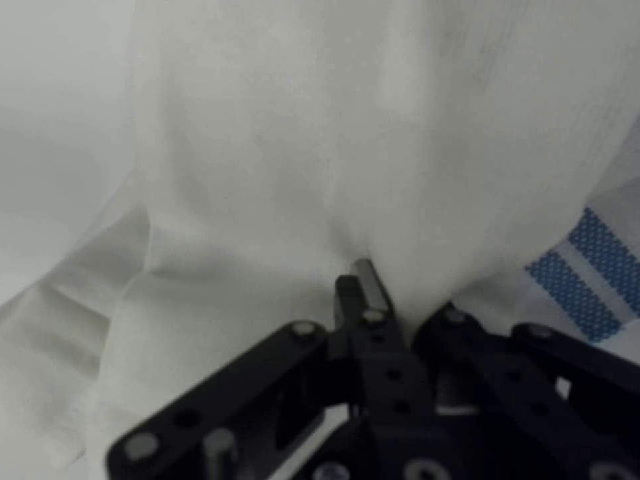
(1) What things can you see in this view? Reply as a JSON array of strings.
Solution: ["black gripper", "off-white cloth", "blue stripes on white cloth", "pale surface"]
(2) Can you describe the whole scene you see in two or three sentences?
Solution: My black jointed gripper reaches in from the bottom of the view, with its tips against a large piece of off-white fabric. The fabric is draped and creased over a plain pale surface. Blue woven stripes show on white cloth at the right.
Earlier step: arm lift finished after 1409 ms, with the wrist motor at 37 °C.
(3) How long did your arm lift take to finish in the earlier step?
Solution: 1409 ms
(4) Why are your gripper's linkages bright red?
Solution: They aren't red; my gripper's linkages are black.
(5) Of pixel (183,409) and the towel at pixel (265,133), is the latter farther from the camera? Return a boolean.
Solution: true
